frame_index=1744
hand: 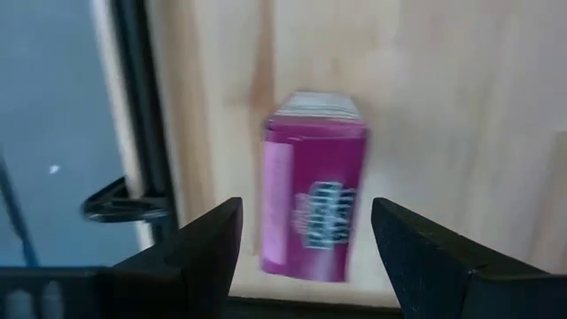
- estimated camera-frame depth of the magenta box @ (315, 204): 112mm.
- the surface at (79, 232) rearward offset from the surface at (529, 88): 94mm.
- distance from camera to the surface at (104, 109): 246mm.
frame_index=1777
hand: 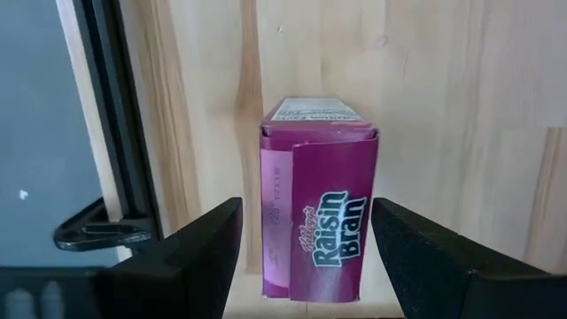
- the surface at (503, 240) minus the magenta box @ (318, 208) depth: 138mm.
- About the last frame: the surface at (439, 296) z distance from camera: 69mm.
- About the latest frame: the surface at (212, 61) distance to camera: 207mm.
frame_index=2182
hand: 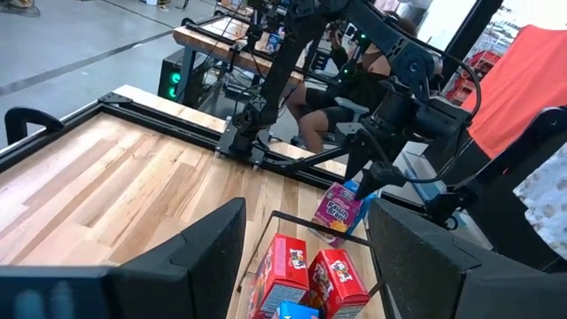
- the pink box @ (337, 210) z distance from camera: 610mm.
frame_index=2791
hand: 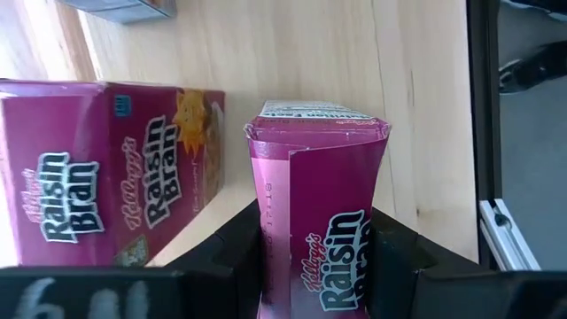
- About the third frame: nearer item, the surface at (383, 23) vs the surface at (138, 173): The surface at (383, 23).
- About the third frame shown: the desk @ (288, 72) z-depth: 646mm.
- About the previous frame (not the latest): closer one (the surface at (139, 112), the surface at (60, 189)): The surface at (60, 189).
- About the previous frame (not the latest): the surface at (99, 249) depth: 445mm.
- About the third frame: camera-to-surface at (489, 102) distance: 2982mm.
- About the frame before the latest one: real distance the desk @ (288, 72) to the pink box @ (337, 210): 322mm.
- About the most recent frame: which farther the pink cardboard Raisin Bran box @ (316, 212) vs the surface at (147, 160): The surface at (147, 160).
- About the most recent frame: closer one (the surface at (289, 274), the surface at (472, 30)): The surface at (289, 274).
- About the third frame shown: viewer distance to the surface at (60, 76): 2397mm.
